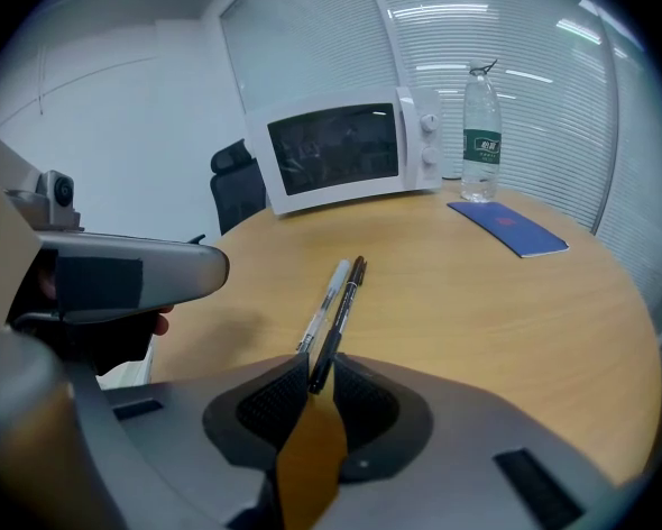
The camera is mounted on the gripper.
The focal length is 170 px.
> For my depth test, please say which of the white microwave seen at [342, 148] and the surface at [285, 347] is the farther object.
the white microwave seen at [342, 148]
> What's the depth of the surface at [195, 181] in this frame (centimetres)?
96.4 centimetres
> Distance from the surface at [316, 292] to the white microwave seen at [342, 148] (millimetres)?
318 millimetres
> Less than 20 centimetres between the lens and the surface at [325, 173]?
no
